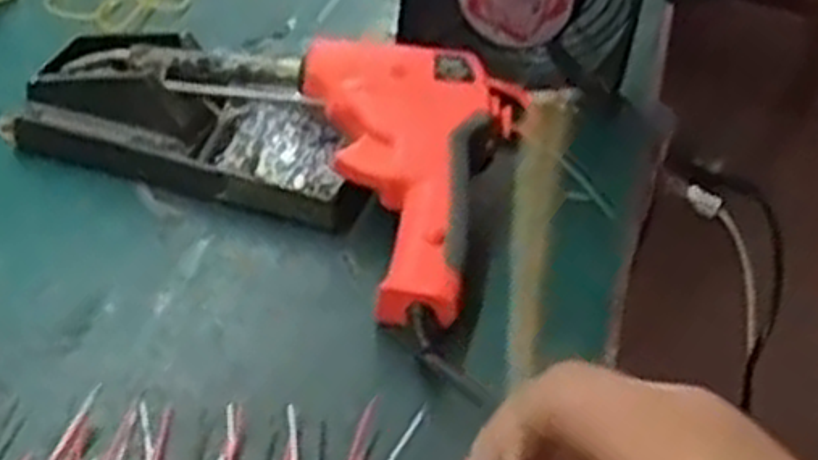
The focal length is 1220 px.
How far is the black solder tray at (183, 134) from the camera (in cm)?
56.7
